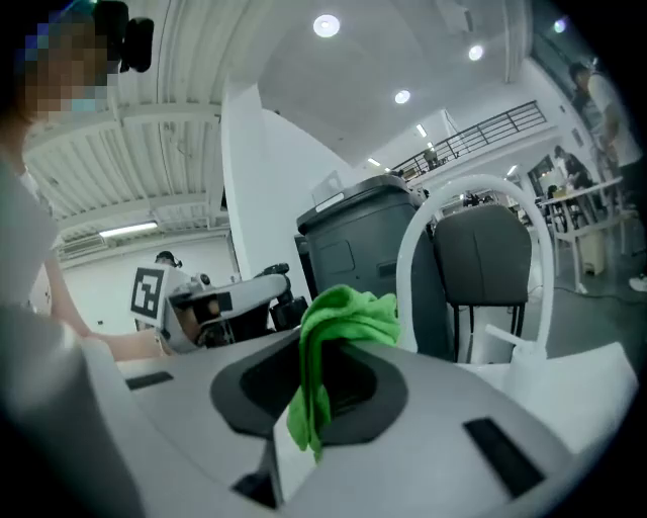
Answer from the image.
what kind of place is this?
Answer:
a big indoor workspace with a balcony
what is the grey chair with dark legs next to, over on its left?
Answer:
it's next to a big dark grey plastic bin.
Camera distance of the cloth at (x=340, y=325) in cm?
Answer:
8.6 cm or so.
Give me the range from the camera to the surface at (x=181, y=325). Use cm.
Answer:
Around 11.2 cm.
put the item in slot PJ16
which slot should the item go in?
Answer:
slot PJ16
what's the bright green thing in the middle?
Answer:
it's a crumpled green cloth.
